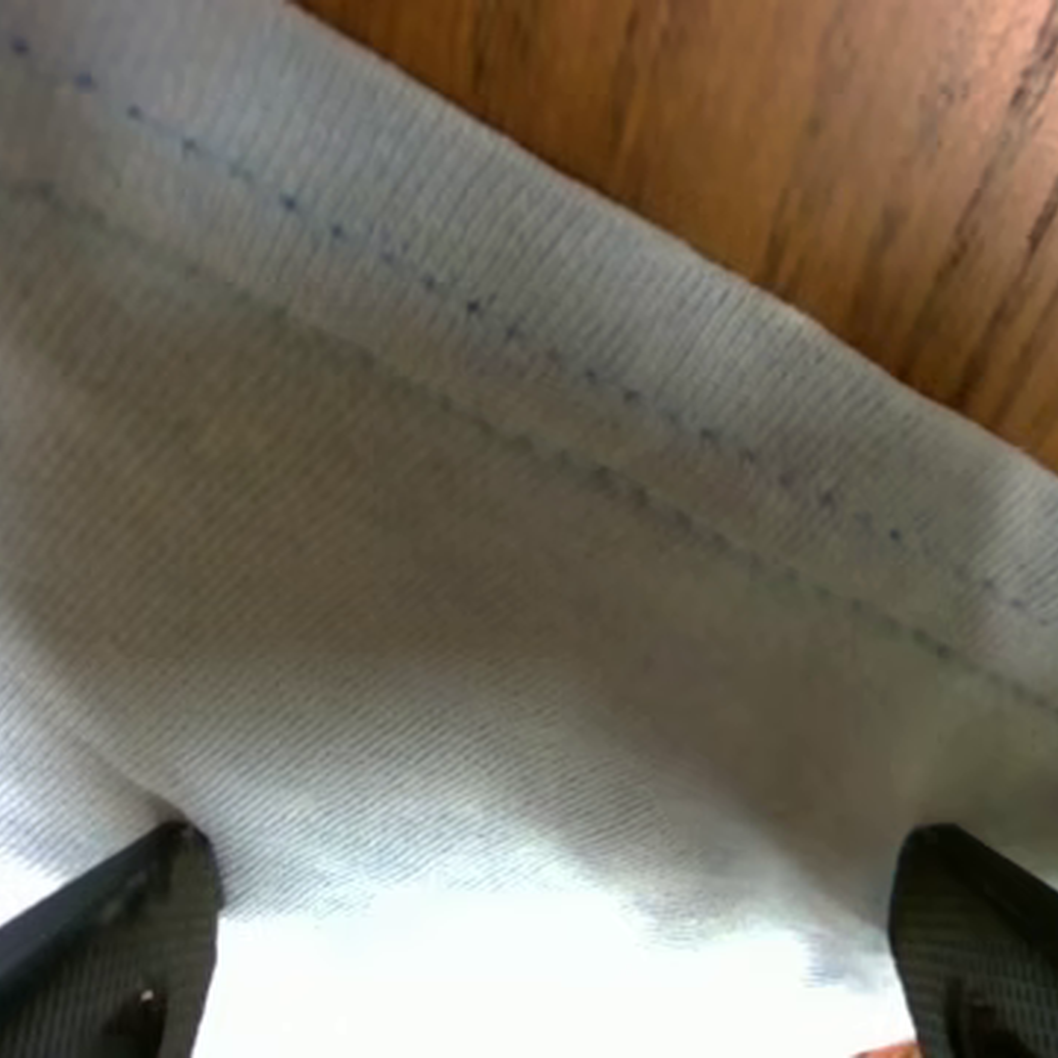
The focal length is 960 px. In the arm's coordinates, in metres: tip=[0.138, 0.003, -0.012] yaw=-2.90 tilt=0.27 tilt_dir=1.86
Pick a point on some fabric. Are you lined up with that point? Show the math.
Fabric: at (239, 480)
Spot straight below the gripper: (550, 875)
Offset right in the picture ≈ -0.021 m
Offset up in the picture ≈ 0.048 m
Picture right, in the arm's axes = (cos(yaw), sin(yaw)) = (cos(-2.90), sin(-2.90)) = (-0.971, -0.239)
Picture up, in the arm's axes = (-sin(yaw), cos(yaw)) = (0.239, -0.971)
Move = offset right × picture right + offset up × picture up = -0.021 × (-0.971, -0.239) + 0.048 × (0.239, -0.971) = (0.032, -0.042) m
Goal = tip + move = (0.138, 0.003) + (0.032, -0.042) = (0.170, -0.039) m
Length of the move = √(0.032² + (-0.042)²) = 0.053 m
Lined up (within 0.02 m)? 0.053 ≥ 0.02, so no
